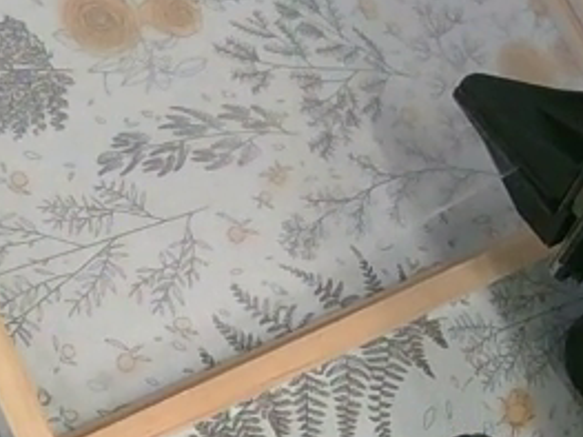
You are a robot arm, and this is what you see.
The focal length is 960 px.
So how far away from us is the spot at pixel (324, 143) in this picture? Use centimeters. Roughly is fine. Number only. 51
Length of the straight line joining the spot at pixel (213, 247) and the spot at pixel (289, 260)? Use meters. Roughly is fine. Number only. 0.04
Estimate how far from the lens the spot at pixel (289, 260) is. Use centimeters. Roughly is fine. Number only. 47
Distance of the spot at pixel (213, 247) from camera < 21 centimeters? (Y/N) N
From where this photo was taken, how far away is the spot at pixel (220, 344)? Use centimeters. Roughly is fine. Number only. 44
